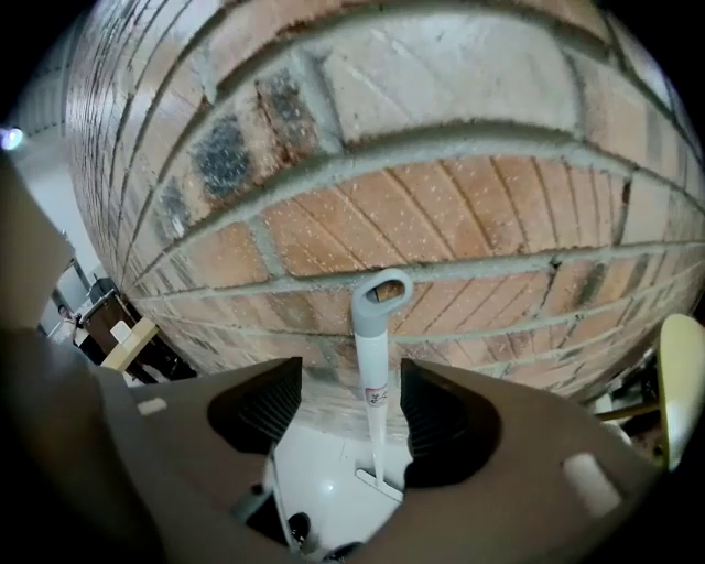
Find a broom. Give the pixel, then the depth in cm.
<373, 364>, 10.6 cm
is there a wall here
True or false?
true
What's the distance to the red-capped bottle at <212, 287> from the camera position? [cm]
no red-capped bottle in view
